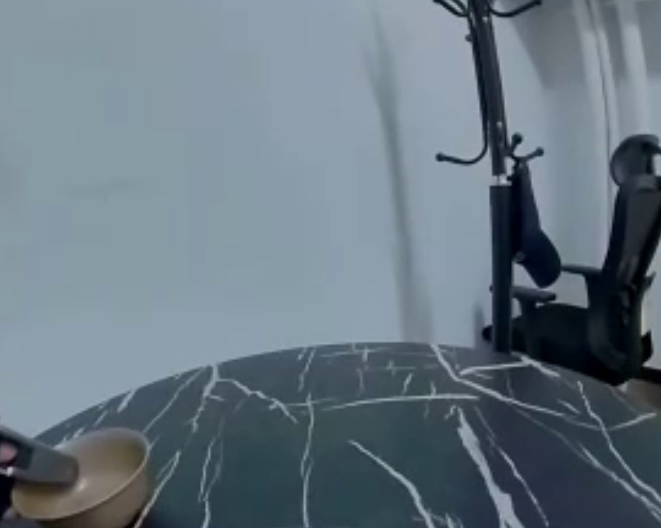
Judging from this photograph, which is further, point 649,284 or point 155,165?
point 649,284

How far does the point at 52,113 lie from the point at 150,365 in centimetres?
50.2

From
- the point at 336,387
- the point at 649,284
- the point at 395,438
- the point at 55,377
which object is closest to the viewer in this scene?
the point at 395,438

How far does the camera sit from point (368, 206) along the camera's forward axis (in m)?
1.01

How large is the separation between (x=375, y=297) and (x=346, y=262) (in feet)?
0.47

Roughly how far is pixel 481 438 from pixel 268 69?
853 millimetres

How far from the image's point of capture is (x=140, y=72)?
2.157 ft

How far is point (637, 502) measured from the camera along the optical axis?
185mm

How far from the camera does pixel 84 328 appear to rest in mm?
581

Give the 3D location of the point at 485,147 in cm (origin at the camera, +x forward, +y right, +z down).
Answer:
(82.4, 35.1, -27.5)

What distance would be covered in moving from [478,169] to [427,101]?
34.2 centimetres

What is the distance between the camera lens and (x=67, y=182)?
57.6 cm

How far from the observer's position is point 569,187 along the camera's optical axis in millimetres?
1744

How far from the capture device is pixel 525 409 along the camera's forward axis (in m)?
0.34

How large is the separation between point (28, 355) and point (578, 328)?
1.54 m

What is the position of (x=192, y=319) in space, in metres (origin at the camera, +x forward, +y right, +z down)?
(0.711, -0.281, 0.105)

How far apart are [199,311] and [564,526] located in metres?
0.69

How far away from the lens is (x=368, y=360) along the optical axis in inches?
21.01

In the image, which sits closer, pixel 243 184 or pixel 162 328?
pixel 162 328

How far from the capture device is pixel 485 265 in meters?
1.39

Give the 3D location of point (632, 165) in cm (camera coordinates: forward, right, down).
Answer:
(96.7, 91.2, -34.7)

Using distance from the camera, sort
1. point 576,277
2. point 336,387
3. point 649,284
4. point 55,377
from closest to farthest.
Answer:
point 336,387 < point 55,377 < point 649,284 < point 576,277

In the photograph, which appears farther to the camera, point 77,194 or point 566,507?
point 77,194
